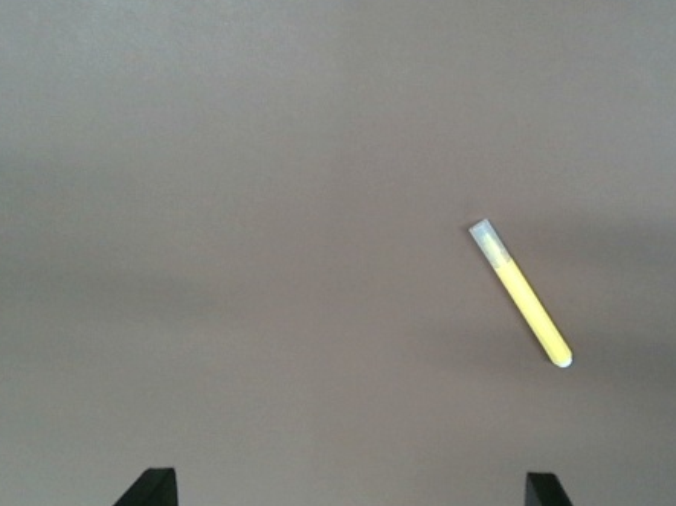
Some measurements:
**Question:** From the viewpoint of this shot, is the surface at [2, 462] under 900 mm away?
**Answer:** yes

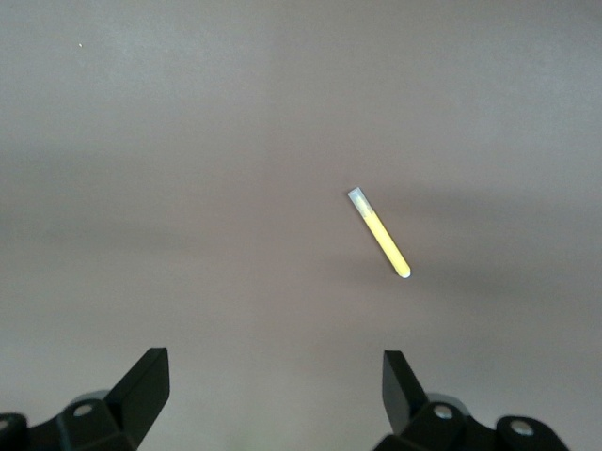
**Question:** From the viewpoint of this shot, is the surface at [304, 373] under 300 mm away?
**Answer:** no

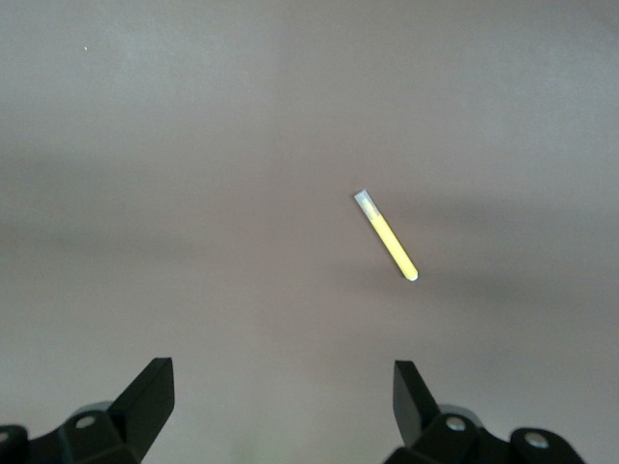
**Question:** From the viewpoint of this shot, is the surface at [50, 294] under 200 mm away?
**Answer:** no

